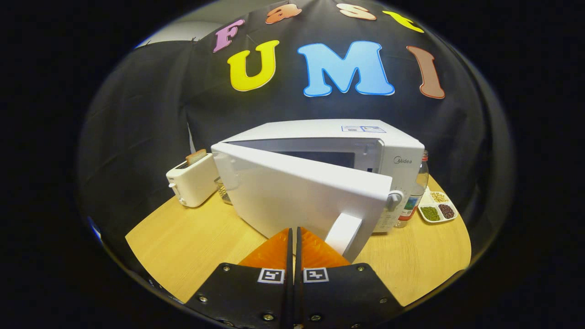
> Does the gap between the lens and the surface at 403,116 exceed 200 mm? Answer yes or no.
Yes.
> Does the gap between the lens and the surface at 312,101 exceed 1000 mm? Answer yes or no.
No.
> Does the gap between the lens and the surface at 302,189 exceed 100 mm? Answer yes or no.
Yes.
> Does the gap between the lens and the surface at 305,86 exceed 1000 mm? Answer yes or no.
No.
